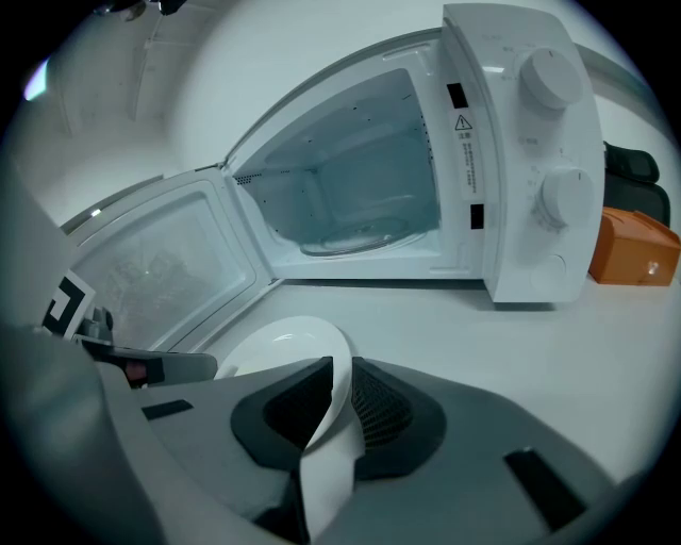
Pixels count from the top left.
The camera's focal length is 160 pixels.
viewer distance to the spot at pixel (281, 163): 11 in.
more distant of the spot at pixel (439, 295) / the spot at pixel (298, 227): The spot at pixel (298, 227).
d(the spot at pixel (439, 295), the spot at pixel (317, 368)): 6 in.
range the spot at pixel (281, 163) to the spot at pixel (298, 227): 6 in.
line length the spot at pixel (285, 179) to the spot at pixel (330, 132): 6 in.
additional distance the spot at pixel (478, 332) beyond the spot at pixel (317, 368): 1 in.
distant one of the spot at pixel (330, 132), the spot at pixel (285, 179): The spot at pixel (285, 179).
